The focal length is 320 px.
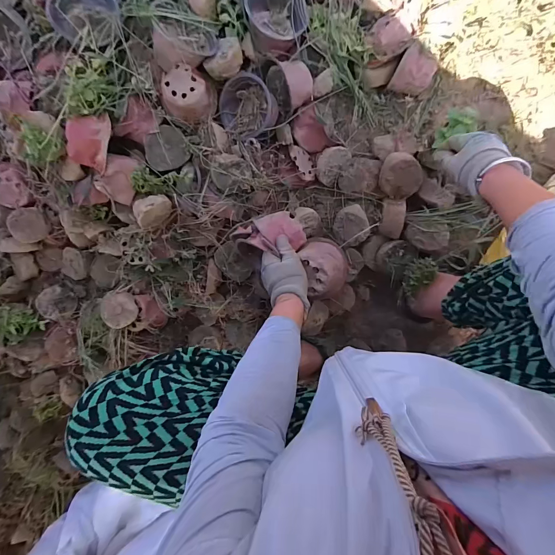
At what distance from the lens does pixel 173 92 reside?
53.9 cm

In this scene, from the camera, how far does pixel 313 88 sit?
0.593 m

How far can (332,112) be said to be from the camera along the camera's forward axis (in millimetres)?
650

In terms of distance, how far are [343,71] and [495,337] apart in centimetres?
51.7

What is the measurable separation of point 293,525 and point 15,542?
110.9cm

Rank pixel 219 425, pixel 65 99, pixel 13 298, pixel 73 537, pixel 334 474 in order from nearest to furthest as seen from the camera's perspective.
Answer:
pixel 334 474, pixel 219 425, pixel 65 99, pixel 73 537, pixel 13 298

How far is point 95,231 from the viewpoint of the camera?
2.234 ft

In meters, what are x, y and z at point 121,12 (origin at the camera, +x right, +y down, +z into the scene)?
(-0.260, -0.442, 0.532)

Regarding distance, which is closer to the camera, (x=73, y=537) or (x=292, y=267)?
(x=292, y=267)

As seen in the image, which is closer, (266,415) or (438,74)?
(266,415)

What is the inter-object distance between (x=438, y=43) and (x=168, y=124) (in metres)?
0.531

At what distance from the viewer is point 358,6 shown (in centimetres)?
57.0

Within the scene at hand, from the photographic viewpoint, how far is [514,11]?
0.596 meters

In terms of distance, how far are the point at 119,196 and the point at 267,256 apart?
1.043 ft

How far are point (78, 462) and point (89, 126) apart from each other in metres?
0.489

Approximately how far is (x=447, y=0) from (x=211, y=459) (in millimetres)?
848

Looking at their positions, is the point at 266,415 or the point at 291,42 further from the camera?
the point at 291,42

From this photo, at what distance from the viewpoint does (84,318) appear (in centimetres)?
67.8

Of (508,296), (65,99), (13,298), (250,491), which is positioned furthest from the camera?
(13,298)

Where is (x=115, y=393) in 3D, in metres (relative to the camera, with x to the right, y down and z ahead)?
(-0.193, 0.138, 0.381)

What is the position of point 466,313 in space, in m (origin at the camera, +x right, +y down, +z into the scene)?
(0.294, 0.056, 0.497)

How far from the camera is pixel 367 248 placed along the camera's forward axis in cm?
64.0

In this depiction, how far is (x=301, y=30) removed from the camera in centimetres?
54.9
